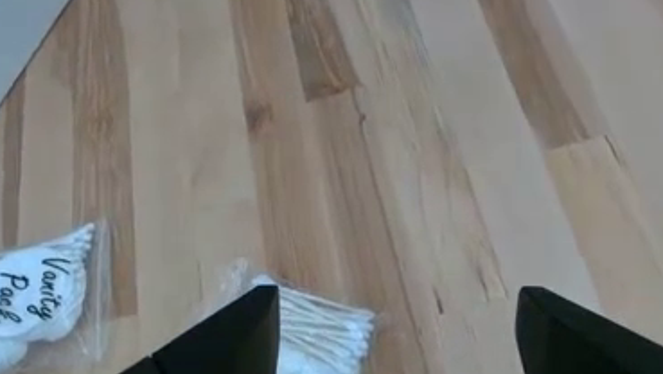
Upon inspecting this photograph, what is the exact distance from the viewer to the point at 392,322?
1.049ft

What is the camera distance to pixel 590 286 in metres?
0.30

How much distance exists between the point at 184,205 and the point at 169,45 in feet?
0.46

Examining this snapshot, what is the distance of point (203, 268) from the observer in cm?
36.3

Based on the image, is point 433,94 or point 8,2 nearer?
point 433,94

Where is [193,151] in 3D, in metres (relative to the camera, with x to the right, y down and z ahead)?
(-0.094, -0.024, 0.404)

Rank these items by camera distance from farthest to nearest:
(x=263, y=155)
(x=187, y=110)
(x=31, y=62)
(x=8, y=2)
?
1. (x=31, y=62)
2. (x=8, y=2)
3. (x=187, y=110)
4. (x=263, y=155)

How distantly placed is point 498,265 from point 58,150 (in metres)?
0.32

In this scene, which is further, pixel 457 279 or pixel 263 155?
pixel 263 155

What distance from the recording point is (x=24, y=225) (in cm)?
41.2

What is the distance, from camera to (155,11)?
475mm

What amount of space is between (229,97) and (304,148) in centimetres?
7.4

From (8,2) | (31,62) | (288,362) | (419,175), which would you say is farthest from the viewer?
(31,62)

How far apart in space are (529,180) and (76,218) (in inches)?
11.75

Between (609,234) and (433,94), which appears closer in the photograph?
(609,234)

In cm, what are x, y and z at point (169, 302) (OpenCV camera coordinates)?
(-9.9, 7.1, 35.9)

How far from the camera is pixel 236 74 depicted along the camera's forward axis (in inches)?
16.72

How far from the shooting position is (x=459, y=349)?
0.30 metres

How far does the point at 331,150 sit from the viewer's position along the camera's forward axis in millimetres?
378

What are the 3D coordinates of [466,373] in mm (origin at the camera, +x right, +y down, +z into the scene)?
(70, 97, 299)

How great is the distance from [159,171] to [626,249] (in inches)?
11.64

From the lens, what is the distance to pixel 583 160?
33.4cm

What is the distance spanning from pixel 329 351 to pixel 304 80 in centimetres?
19.2
